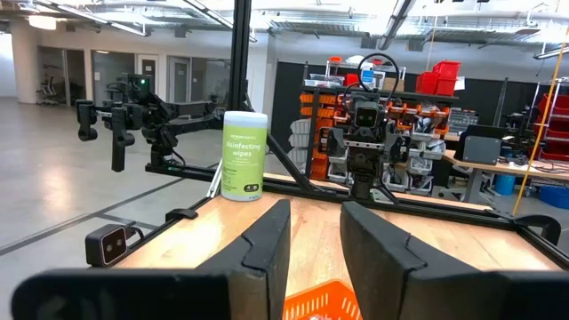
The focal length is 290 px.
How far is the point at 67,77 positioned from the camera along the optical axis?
211.50 inches

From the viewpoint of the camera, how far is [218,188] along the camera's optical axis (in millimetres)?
739

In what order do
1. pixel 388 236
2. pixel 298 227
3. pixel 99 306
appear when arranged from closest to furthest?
pixel 99 306 < pixel 388 236 < pixel 298 227

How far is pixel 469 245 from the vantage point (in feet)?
1.950

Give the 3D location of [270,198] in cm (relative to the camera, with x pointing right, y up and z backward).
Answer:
(-3.8, -9.7, -74.5)

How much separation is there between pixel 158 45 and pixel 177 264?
5808 millimetres

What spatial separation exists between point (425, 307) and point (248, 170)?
64.7 cm

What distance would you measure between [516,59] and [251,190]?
16.979 ft

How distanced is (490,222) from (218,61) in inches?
208.08

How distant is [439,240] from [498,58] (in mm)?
4915

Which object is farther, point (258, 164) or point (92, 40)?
point (92, 40)

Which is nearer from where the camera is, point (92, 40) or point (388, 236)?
point (388, 236)

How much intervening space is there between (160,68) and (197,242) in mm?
5645

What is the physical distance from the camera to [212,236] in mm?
530

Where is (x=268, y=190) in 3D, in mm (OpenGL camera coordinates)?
(-46, -81, -799)

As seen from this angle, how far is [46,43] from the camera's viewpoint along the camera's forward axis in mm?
5321

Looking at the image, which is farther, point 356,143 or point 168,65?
point 168,65

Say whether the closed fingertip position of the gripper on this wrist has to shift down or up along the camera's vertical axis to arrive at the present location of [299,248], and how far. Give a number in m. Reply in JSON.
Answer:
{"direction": "down", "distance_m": 0.140}

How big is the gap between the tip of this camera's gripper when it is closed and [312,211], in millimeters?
601

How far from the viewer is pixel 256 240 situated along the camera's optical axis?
73 millimetres

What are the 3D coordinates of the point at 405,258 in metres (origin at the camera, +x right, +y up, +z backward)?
(0.026, -0.021, -0.063)

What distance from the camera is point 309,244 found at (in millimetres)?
538

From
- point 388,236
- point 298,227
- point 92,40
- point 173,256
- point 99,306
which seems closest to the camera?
point 99,306

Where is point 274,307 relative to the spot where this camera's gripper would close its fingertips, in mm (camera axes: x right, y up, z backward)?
(-13, -16, 42)

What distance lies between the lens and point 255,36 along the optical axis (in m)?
5.053

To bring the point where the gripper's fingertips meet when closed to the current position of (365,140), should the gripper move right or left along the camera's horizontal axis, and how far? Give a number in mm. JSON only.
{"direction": "right", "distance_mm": 154}

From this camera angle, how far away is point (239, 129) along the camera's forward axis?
0.661 metres
